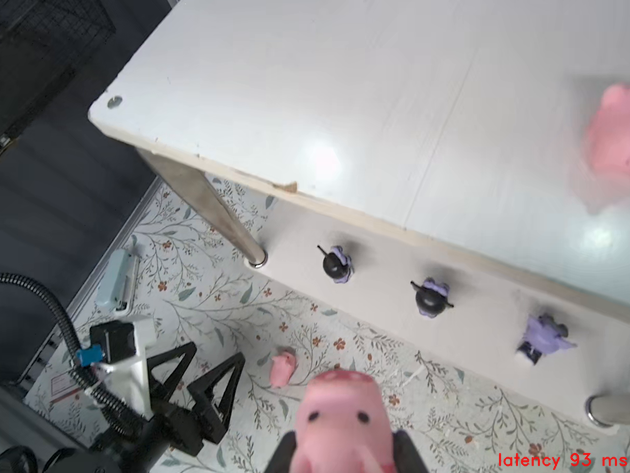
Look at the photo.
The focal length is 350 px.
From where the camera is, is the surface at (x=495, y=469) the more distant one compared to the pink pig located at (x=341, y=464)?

yes

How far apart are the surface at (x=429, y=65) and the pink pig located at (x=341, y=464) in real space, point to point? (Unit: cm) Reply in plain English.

Around 22.6 centimeters, point to point.

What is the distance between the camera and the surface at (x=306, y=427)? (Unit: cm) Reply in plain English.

The surface at (x=306, y=427) sits about 8.2 centimeters away.

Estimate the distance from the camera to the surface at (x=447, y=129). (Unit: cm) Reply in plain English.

I'd estimate 20.1 centimeters.

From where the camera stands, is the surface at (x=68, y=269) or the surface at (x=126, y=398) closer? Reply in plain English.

Going with the surface at (x=126, y=398).

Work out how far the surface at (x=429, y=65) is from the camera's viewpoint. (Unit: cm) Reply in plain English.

I'd say 22.6 centimeters.

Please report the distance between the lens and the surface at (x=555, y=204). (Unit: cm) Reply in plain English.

Maybe 16.5 centimeters.

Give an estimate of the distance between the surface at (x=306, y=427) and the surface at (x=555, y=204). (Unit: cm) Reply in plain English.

Roughly 16.0 centimeters in a straight line.

